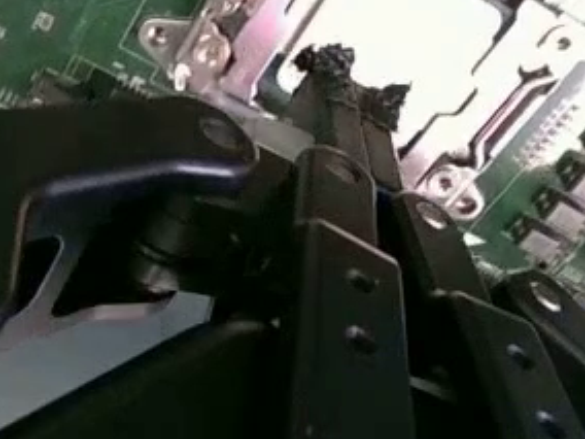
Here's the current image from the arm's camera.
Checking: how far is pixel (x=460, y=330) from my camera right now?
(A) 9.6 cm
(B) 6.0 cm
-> A
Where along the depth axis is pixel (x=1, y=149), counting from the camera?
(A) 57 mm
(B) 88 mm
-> B
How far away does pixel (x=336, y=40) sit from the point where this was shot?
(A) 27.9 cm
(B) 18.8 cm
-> B
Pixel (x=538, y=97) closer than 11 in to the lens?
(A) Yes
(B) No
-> A
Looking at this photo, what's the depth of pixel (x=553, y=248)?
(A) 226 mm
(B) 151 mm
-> A
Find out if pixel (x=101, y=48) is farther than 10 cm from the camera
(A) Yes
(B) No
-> A
